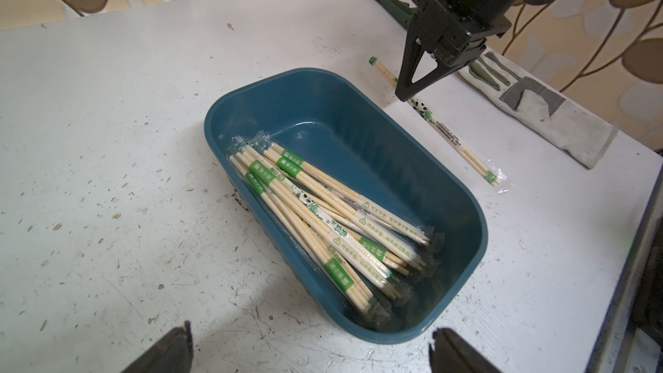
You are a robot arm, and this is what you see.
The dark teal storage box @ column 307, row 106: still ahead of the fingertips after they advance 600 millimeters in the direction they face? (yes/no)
No
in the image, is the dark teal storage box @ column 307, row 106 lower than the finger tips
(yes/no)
No
